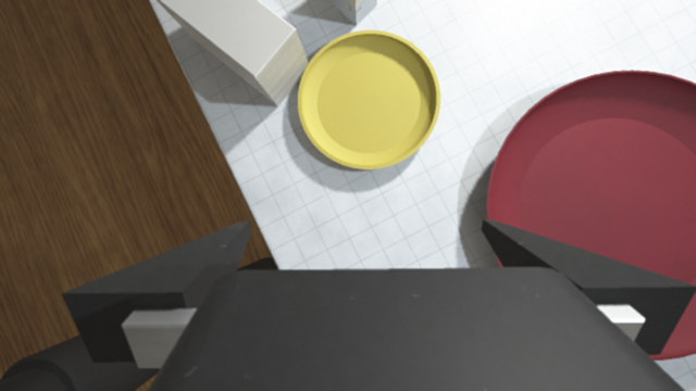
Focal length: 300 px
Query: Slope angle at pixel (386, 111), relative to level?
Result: 0°
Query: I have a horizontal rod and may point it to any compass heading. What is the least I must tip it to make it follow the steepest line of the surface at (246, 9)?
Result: 0°
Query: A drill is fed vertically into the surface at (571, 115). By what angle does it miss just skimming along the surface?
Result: 70°
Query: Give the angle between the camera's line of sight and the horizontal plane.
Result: 85°
